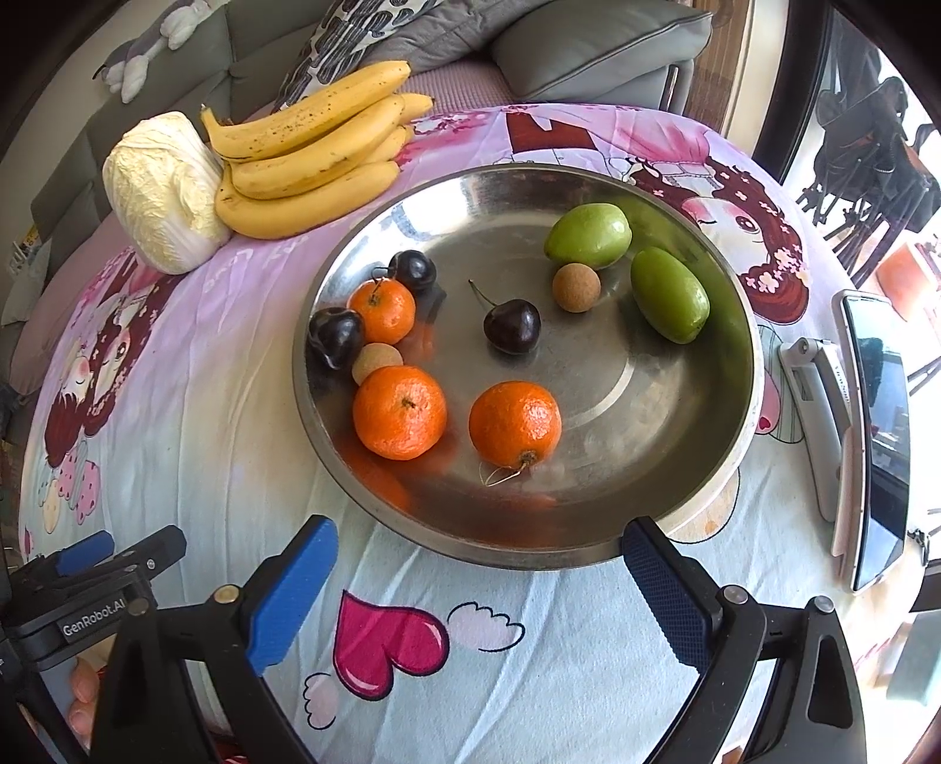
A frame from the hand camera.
Reading the photo row by row from the top, which of the oranges or the bananas would you reach first?
=> the bananas
Scanning the photo from top to bottom, do you reach the bananas before the oranges?
=> yes
If the left and right halves of the photo were swapped, would the part of the metal bowl at pixel (677, 518) end up in the right half?
=> no
Of the statements the oranges is nearer or the bananas is nearer, regarding closeness to the lens, which one is an error?
=> the bananas is nearer
